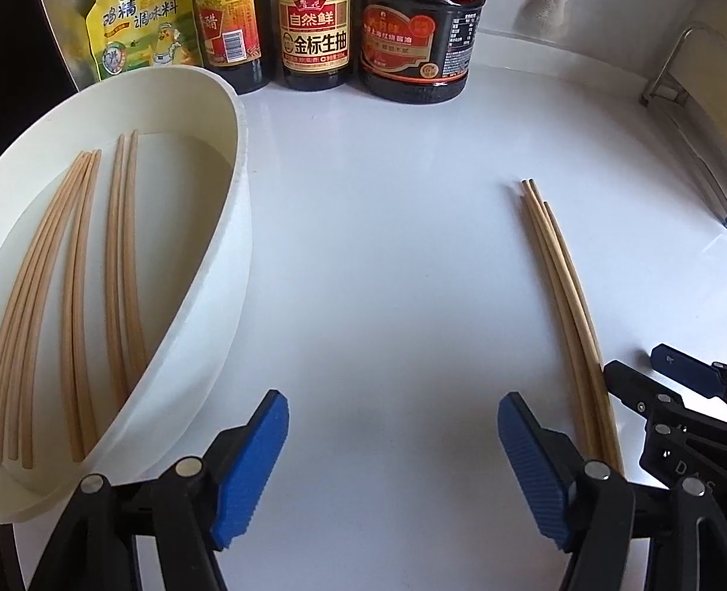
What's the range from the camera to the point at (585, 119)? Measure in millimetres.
Around 291 millimetres.
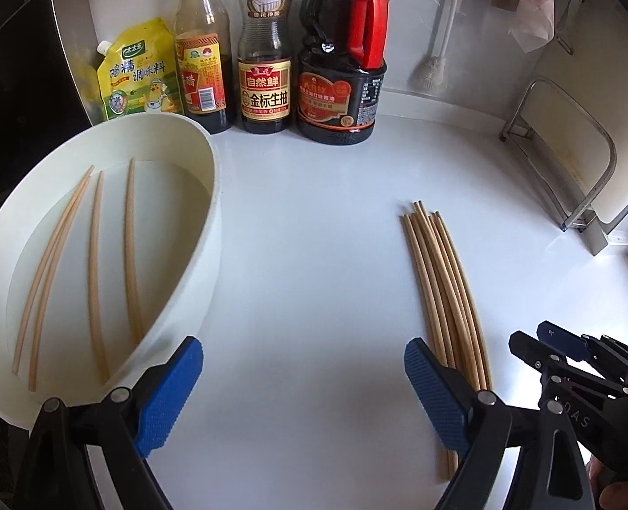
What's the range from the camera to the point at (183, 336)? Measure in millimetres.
Around 131 millimetres.
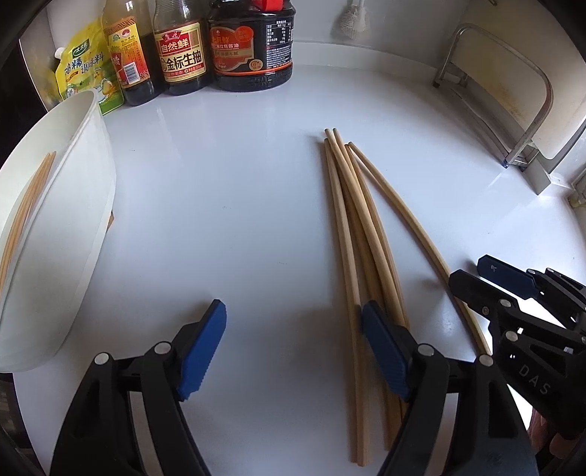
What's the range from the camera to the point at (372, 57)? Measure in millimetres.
Around 269 millimetres.
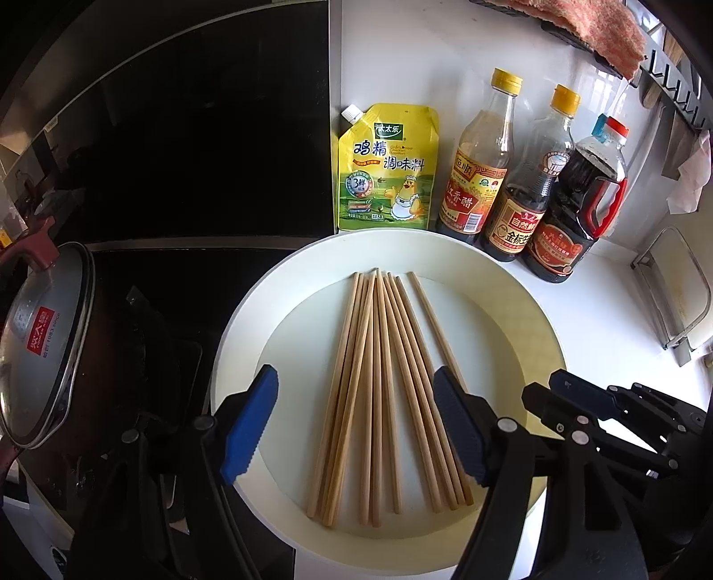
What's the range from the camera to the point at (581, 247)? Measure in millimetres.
Around 269 millimetres.
